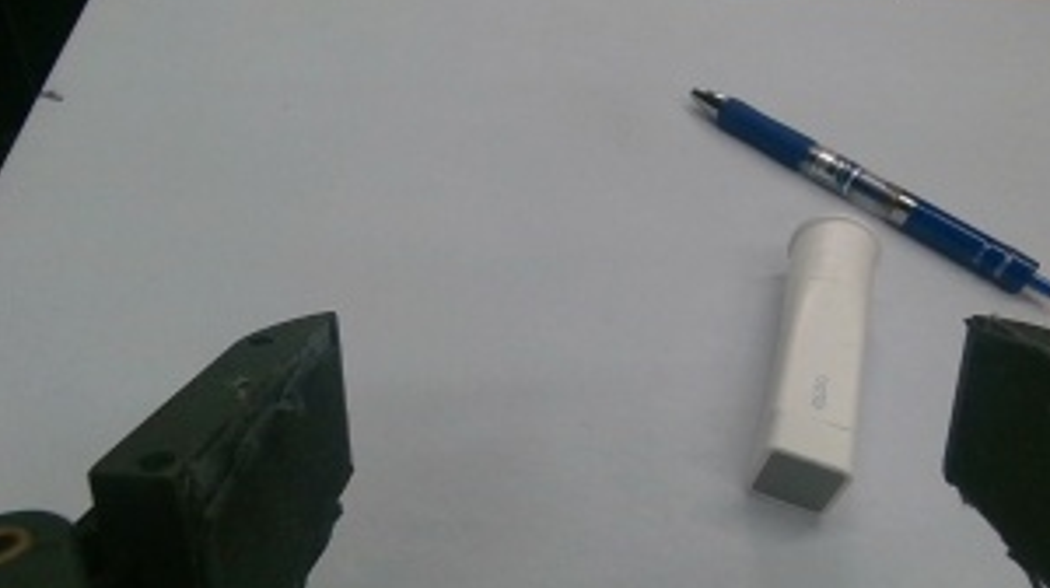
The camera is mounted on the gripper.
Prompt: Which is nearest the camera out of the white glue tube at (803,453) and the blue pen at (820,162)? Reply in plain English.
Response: Comparing the white glue tube at (803,453) with the blue pen at (820,162), the nearer to the camera is the white glue tube.

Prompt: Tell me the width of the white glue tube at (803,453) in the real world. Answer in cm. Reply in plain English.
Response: The estimated width of the white glue tube at (803,453) is 1.9 cm.

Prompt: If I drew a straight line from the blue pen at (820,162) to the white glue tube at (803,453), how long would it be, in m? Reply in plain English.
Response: The vector from the blue pen at (820,162) to the white glue tube at (803,453) has a length of 0.144 m.

